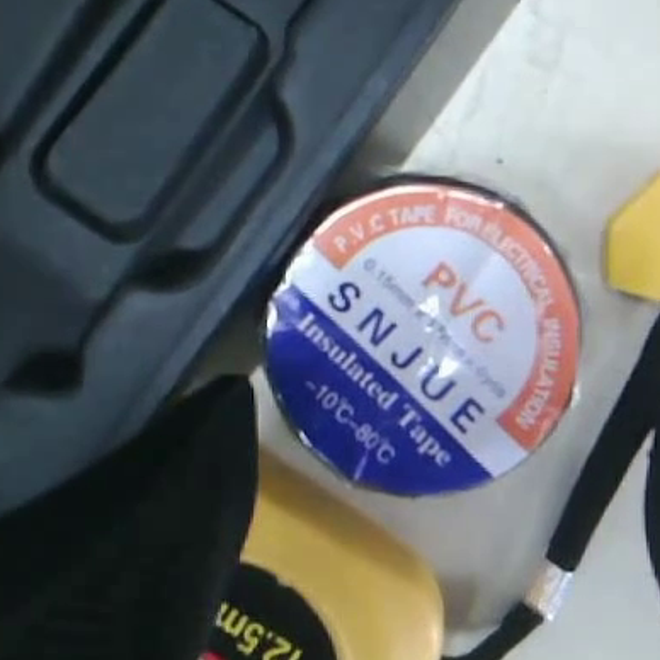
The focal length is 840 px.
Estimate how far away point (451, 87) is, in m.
0.15
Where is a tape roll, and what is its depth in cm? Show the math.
Location: (426, 332)
Endpoints: (312, 452), (536, 228)
Apparent span = sqrt((536 - 312)^2 + (452 - 228)^2) = 317 px
Actual span: about 5.0 cm
Depth = focal length * actual span / apparent span = 840 * 5.0 / 317 = 13.2 cm
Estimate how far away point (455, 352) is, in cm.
13.2
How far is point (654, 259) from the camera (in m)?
0.14
